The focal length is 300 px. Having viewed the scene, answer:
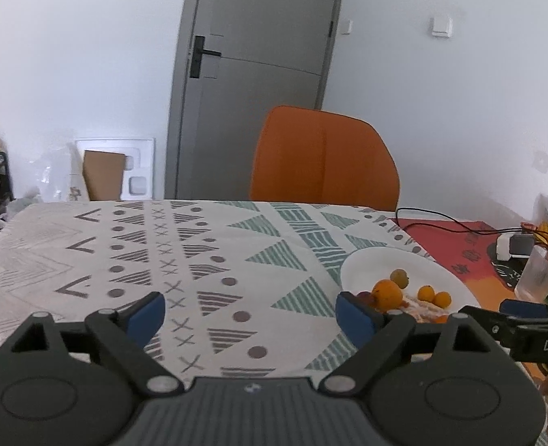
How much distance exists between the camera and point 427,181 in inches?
40.92

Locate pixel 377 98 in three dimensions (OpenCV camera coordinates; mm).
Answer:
(490, -575, 1264)

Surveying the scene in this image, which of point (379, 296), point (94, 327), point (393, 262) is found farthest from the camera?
point (393, 262)

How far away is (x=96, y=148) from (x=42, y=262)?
1.361 meters

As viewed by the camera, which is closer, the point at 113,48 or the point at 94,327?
the point at 94,327

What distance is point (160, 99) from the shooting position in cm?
141.2

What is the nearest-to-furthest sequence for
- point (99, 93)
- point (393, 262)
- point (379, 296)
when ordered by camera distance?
point (379, 296)
point (393, 262)
point (99, 93)

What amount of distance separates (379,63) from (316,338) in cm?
135.5

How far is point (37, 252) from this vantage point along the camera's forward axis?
296 millimetres

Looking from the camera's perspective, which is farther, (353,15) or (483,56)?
(353,15)

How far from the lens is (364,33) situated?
4.214 feet

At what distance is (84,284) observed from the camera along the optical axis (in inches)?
10.75

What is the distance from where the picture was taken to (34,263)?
27.8 centimetres

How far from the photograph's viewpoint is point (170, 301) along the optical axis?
0.286 meters

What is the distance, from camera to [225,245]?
39.7 centimetres

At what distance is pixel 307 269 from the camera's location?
0.386 m

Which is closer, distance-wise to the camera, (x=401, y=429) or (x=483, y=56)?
(x=401, y=429)

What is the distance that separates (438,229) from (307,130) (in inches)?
16.85

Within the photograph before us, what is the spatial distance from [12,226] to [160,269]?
263 mm

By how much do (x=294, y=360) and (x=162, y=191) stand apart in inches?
61.75

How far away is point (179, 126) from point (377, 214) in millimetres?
1261

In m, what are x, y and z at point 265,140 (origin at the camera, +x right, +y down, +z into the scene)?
(-0.018, -0.200, 0.714)

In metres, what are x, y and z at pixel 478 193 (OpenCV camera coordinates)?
(0.671, -0.094, 0.819)
